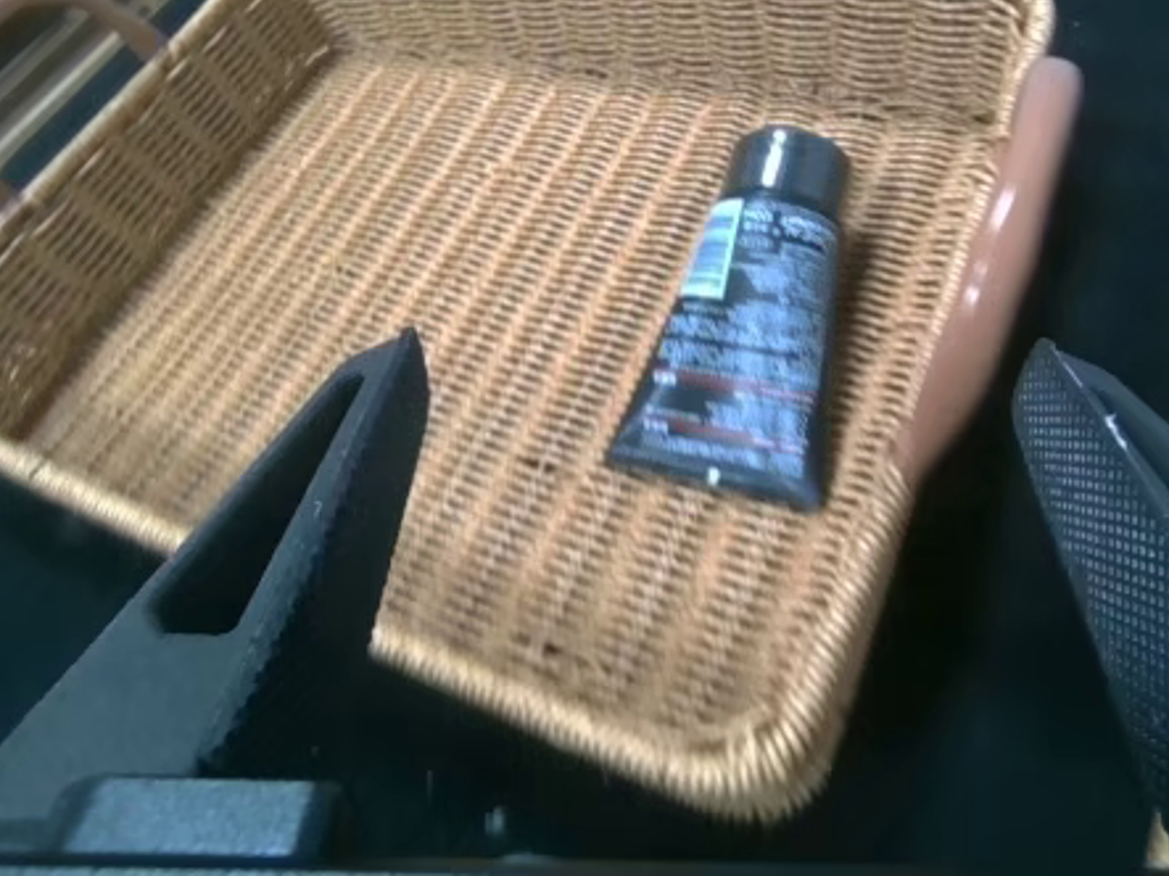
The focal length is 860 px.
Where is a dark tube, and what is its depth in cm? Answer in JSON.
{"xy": [742, 320], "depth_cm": 28.4}
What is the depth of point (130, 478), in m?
0.353
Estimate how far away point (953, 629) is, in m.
0.259
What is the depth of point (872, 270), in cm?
31.8
